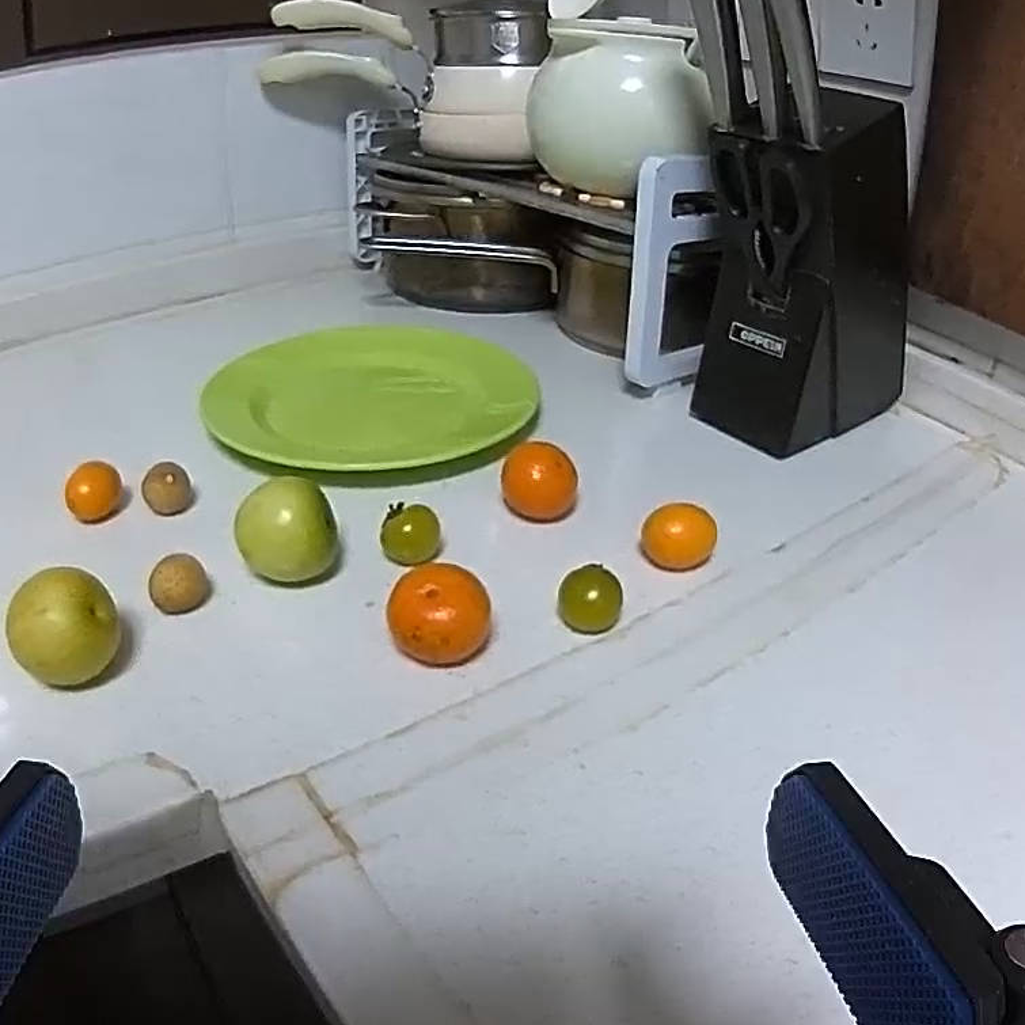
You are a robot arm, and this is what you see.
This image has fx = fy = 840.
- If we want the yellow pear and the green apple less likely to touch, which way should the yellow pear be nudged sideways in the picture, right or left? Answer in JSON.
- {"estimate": "left"}
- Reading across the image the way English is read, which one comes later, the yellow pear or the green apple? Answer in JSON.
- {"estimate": "the green apple"}
